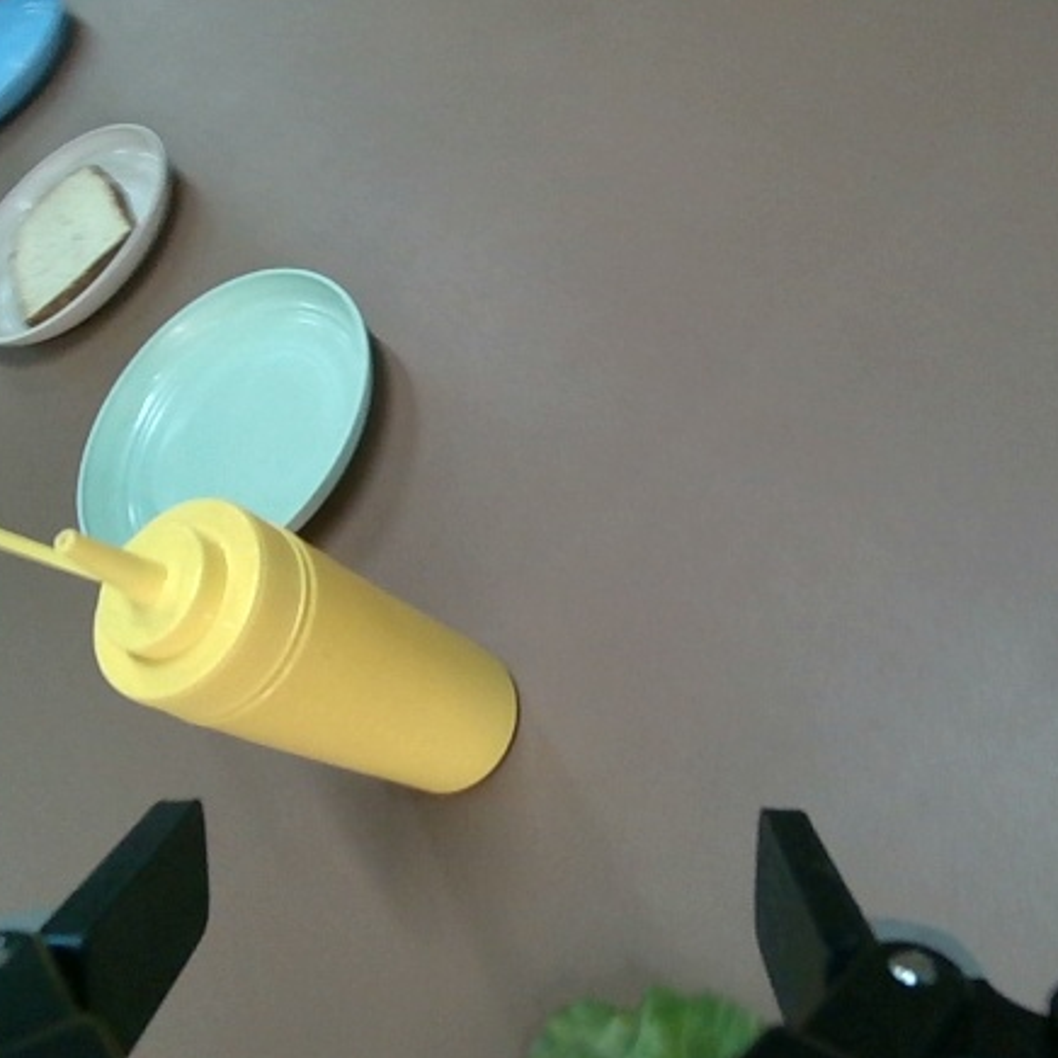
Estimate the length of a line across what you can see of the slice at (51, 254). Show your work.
True size ~ 10.7 cm
Edge pixels: (15, 291), (118, 188)
Size in pixels = sqrt((118 - 15)**2 + (291 - 188)**2) = 146 px
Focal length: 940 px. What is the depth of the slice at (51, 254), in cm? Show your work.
Distance from the camera = focal length * true size / size in pixels = 940 * 10.7 / 146 = 68.9 cm
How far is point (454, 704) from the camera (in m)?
0.34
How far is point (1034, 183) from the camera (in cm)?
39.3
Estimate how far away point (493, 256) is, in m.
0.51
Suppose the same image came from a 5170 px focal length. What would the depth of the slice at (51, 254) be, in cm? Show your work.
Distance from the camera = focal length * true size / size in pixels = 5170 * 10.7 / 146 = 378.9 cm
